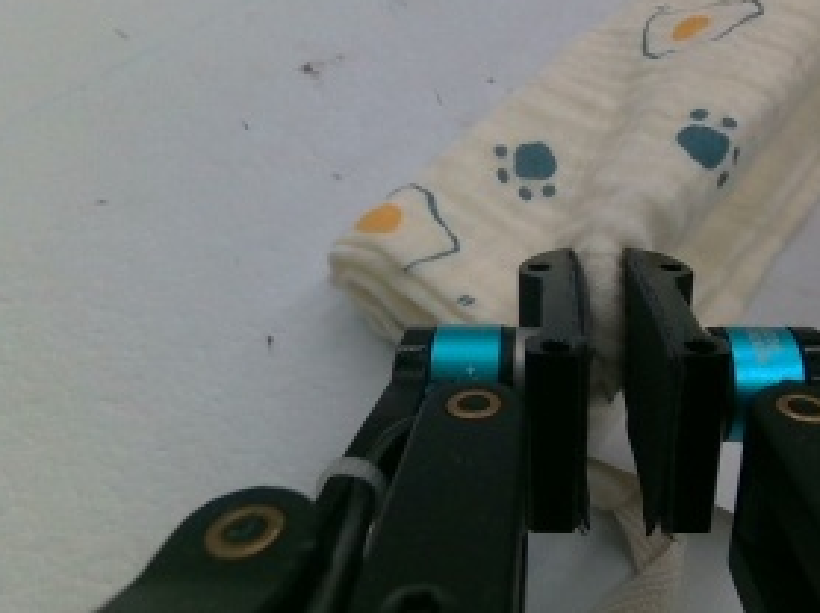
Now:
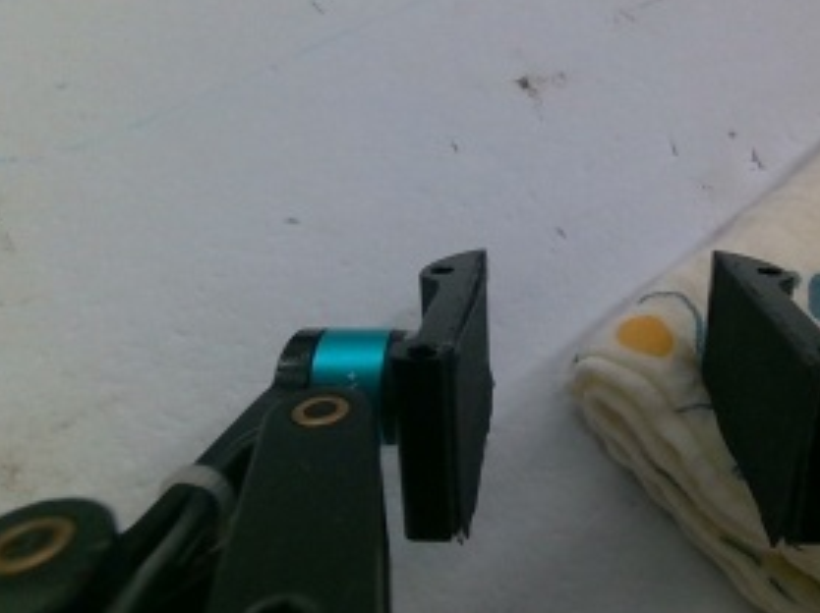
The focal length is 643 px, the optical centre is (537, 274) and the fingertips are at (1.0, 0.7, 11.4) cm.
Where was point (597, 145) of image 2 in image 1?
[371, 106]
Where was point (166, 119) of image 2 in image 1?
out of view
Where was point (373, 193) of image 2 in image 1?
[174, 171]
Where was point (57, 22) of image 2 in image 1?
out of view
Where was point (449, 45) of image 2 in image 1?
[240, 48]
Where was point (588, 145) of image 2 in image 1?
[363, 108]
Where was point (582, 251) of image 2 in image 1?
[356, 187]
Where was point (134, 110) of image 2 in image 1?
out of view
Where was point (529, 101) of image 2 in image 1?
[311, 81]
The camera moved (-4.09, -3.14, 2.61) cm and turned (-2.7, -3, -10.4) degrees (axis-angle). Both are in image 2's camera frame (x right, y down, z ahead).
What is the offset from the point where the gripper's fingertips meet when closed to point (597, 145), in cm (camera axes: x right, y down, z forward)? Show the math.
Same point in image 1: (371, 106)
Lens distortion: small
Without the rotation = (371, 106) rotated by (2.7, 3, 10.4) degrees = (440, 51)
Shift in x = 440 - 597 = -157 px
Pixels from centre = 440 - 537 = -97 px
Depth = (focal length * move right - pixels from centre * move ahead) / shift = (643 * (-4.09) - (-97) * 2.61) / (-157) = (-2629.87 - (-253.17)) / (-157) = -2376.7 / (-157) = 15.1 cm
Right of the camera = (x - centre x) * depth / focal length = (597 - 537) * 15.1 / 643 = 1.4 cm
Down from the camera = (y - centre y) * depth / focal length = (145 - 274) * 15.1 / 643 = -3.0 cm
Offset = (right, down, depth) - fingertips = (1.4, -3.0, 15.1) - (1.0, 0.7, 11.4) = (0.4, -3.7, 3.7) cm
Would the fingertips close on that exact spot? no
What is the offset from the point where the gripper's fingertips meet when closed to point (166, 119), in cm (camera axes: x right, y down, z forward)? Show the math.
Same point in image 1: out of view, so can't triangulate
Estimated depth ~ 13.8 cm
Right of the camera = (x - centre x) * depth / focal length = (166 - 537) * 13.8 / 643 = -8.0 cm
Down from the camera = (y - centre y) * depth / focal length = (119 - 274) * 13.8 / 643 = -3.3 cm
Offset = (right, down, depth) - fingertips = (-8.0, -3.3, 13.8) - (1.0, 0.7, 11.4) = (-9.0, -4.0, 2.4) cm
Would the fingertips close on that exact spot? no
